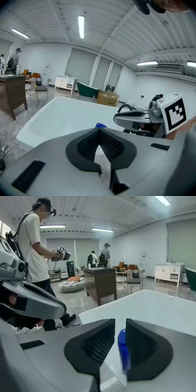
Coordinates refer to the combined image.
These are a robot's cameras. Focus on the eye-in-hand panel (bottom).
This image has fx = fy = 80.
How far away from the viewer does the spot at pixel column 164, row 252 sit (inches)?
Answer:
The depth is 94.2in.
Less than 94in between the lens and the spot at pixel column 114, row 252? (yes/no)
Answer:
No.
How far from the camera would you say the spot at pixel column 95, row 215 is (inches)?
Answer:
The depth is 101.3in.
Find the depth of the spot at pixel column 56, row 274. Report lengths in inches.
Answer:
197.1in, roughly.
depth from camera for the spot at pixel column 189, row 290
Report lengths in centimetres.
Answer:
Its depth is about 151.0cm.
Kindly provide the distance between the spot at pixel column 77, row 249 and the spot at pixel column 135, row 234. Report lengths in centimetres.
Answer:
About 374.9cm, straight-line.
